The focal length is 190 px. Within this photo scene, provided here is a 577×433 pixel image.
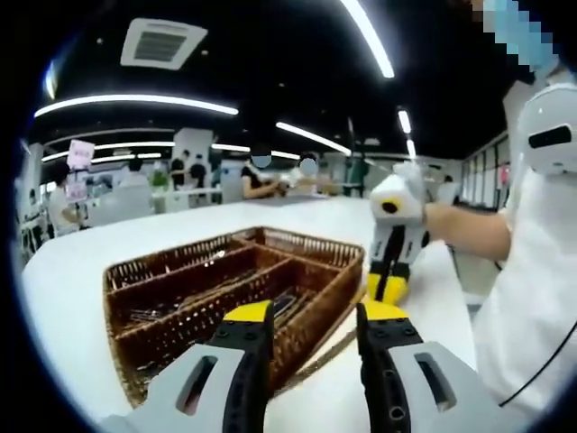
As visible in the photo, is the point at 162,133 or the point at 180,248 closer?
the point at 180,248

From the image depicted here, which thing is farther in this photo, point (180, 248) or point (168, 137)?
point (168, 137)

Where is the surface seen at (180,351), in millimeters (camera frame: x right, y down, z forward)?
(-115, 117, 114)

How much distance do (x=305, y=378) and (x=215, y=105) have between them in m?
3.764

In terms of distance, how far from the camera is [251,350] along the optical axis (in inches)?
2.42

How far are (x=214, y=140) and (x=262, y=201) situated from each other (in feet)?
10.942

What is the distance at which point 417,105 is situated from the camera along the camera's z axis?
2.632m

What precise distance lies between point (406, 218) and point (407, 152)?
502.9 centimetres

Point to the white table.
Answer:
[62, 271]

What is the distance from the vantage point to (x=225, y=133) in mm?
3673

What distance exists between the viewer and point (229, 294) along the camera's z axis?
17.4 cm

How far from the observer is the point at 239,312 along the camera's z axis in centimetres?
8.9

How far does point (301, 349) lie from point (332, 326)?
0.182 ft

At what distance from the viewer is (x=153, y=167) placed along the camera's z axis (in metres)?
2.772

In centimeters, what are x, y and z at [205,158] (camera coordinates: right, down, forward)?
(-217.0, -135.7, 347.9)

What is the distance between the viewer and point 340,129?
4.166 m

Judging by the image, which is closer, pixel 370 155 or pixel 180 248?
pixel 180 248

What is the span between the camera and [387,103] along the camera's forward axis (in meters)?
2.881

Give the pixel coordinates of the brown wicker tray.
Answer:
(225, 288)
